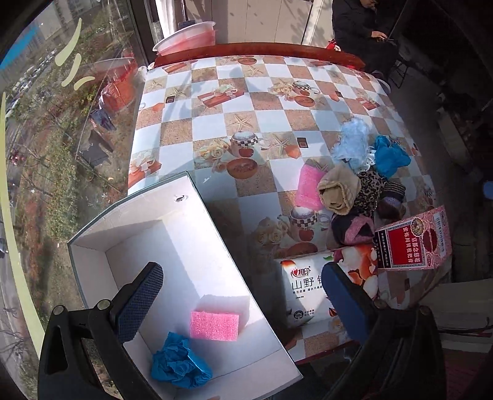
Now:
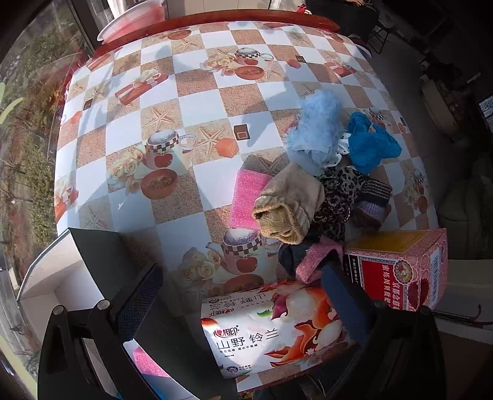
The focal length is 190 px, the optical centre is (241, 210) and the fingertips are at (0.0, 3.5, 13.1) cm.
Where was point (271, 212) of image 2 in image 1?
[330, 189]
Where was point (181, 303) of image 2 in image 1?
[251, 264]
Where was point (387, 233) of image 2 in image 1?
[403, 218]
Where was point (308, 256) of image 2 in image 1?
[353, 223]
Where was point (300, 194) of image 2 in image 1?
[347, 181]
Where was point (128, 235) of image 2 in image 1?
[211, 203]
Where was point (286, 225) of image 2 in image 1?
[339, 199]
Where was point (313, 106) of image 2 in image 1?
[350, 130]
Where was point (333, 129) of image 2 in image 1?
[364, 145]
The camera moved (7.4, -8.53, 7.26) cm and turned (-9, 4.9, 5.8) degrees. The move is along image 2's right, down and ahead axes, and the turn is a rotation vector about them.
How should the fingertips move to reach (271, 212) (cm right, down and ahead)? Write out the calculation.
Same point in image 1: (330, 189)
Lens distortion: small
Corrected for the turn = (330, 189) rotated by (9, -4.9, -5.8) degrees = (309, 151)
Disparity in y = 151 - 212 = -61 px
Pixels from centre = 151 - 210 = -59 px
Depth = (focal length · move down - pixels from centre · move ahead) / disparity = (190 · (-8.53) - (-59) · 7.26) / (-61) = (-1620.7 - (-428.34)) / (-61) = -1192.36 / (-61) = 19.5 cm
Right of the camera = (x - centre x) · depth / focal length = (271 - 241) · 19.5 / 190 = 3.1 cm
Down from the camera = (y - centre y) · depth / focal length = (212 - 210) · 19.5 / 190 = 0.2 cm
Offset = (right, down, depth) - fingertips = (3.1, 0.2, 19.5) - (0.0, 3.5, 13.1) = (3.1, -3.3, 6.4) cm
Is that point where the fingertips would close? no
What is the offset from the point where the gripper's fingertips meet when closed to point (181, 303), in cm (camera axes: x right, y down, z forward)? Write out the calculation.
Same point in image 1: (251, 264)
Lens distortion: too large to triangulate
Depth by eye ≈ 21.8 cm
Right of the camera ≈ -7.8 cm
Down from the camera ≈ 12.2 cm
Offset = (right, down, depth) - fingertips = (-7.8, 12.2, 21.8) - (0.0, 3.5, 13.1) = (-7.8, 8.7, 8.7) cm
Is that point where the fingertips would close? no
